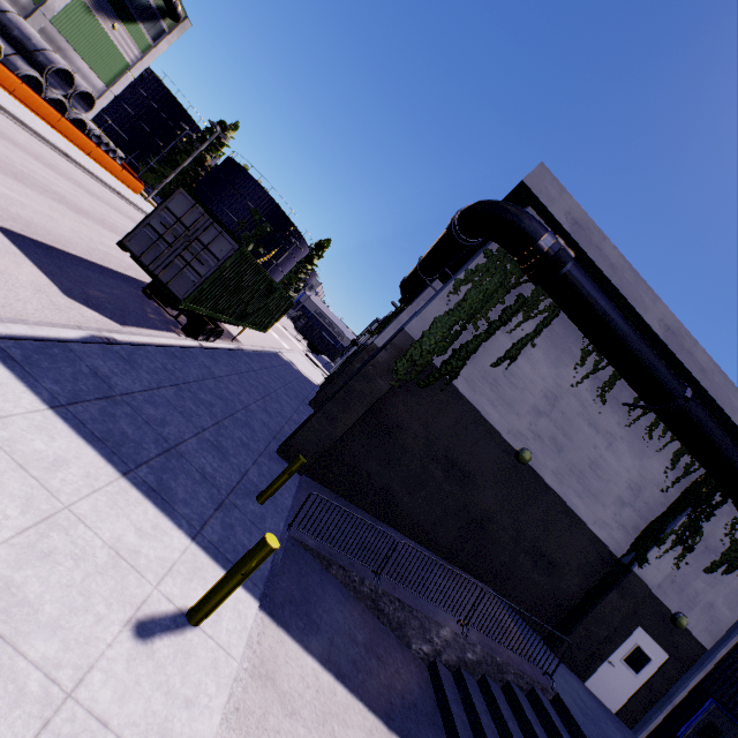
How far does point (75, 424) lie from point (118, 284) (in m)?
8.38

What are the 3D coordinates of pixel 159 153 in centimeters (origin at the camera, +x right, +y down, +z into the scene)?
(-3174, -3262, 5597)

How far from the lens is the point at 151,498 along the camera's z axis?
4.94 meters

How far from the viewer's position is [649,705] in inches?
454

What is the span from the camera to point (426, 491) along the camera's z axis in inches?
435

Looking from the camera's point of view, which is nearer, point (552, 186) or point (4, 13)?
point (552, 186)

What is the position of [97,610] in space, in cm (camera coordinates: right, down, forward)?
(-243, 216, 330)

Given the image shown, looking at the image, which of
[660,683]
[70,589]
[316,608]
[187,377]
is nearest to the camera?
[70,589]

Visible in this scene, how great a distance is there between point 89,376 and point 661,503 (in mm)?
15418

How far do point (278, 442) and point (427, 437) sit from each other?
4444mm

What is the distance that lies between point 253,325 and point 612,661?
18.2 m

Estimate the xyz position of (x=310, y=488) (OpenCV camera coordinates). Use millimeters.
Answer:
(-1595, 3270, 10109)

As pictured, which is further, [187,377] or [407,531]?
[407,531]

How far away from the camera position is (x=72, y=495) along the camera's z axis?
13.1ft

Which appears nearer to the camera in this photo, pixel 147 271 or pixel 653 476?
pixel 147 271

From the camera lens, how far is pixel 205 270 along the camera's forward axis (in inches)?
390

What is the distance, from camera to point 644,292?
1027cm

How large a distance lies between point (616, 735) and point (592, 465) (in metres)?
6.58

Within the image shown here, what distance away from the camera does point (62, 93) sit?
2548 cm

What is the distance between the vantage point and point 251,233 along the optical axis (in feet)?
179

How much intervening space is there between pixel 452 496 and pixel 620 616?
20.5ft

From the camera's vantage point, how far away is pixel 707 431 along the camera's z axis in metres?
9.88

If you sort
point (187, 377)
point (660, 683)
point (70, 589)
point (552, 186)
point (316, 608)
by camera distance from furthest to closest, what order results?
1. point (660, 683)
2. point (552, 186)
3. point (187, 377)
4. point (316, 608)
5. point (70, 589)
